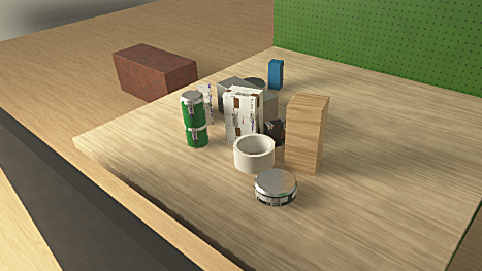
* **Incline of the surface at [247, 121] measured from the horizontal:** 90°
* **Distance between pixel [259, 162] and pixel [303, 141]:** 0.104 m
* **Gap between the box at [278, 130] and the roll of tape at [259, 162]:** 0.011 m
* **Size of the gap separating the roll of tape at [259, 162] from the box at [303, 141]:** 0.026 m
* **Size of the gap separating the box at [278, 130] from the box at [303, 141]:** 0.036 m
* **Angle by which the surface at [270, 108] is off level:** 90°
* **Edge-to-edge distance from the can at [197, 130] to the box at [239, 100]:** 0.044 m
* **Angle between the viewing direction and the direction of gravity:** 57°
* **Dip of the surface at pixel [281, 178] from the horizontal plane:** 0°
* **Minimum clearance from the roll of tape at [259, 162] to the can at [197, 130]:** 0.088 m
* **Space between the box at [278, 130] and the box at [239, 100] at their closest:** 0.011 m
